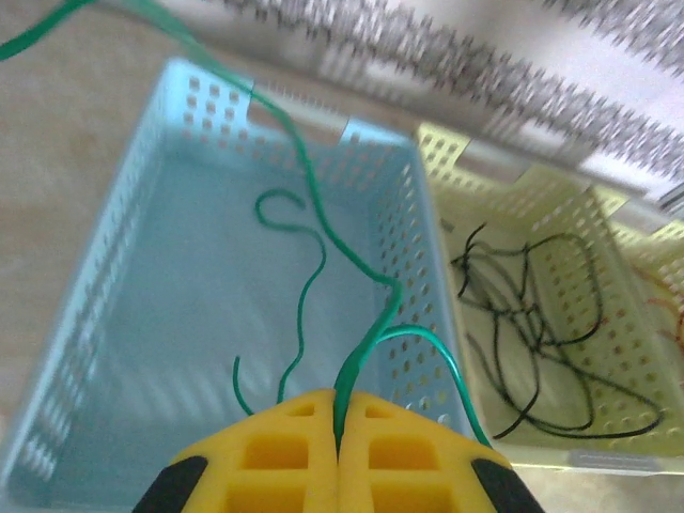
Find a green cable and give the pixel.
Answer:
[369, 331]

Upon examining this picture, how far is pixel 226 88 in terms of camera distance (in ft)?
1.031

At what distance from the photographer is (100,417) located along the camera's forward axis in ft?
0.757

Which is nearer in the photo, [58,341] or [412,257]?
[58,341]

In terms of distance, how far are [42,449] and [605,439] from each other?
408mm

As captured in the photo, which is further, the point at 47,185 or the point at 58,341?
the point at 47,185

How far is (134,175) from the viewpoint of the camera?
25.5cm

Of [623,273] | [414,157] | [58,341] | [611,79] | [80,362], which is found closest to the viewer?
[58,341]

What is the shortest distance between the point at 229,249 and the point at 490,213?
30.7 cm

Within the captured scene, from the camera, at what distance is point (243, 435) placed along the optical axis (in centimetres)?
7.1

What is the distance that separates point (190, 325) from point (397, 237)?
17.1 cm

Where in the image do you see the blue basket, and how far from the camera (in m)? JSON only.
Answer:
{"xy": [107, 267], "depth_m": 0.234}

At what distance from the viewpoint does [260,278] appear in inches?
12.66

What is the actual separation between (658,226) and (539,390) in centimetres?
31.6

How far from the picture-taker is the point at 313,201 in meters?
0.380

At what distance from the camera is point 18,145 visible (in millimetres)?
301

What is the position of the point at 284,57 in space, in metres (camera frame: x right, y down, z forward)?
(-0.060, -0.244, 0.502)

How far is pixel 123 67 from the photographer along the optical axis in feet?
1.268

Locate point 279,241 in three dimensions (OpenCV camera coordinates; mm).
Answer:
(-46, -16, 349)
